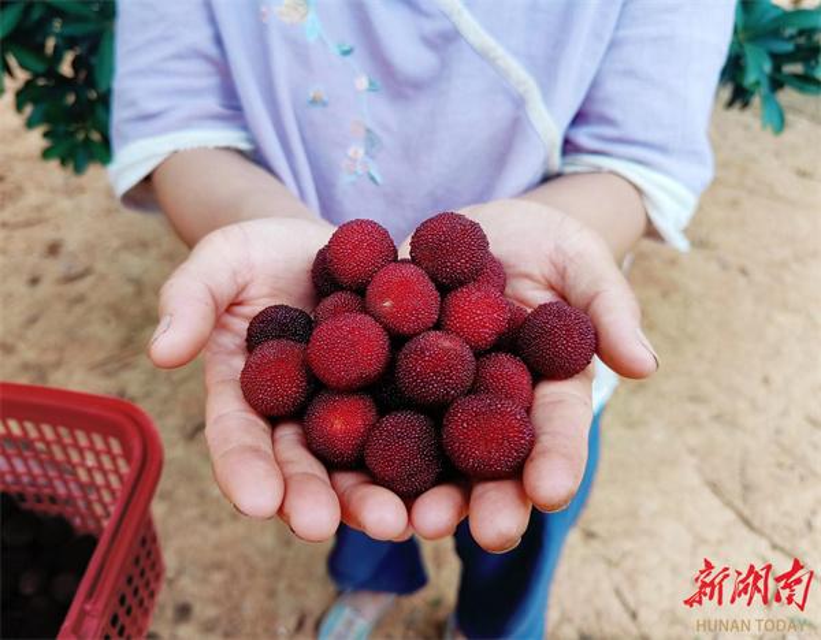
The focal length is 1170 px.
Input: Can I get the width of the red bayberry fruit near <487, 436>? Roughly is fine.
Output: 3cm
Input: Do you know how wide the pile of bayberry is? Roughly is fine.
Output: 14cm
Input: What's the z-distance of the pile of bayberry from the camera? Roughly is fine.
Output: 46cm
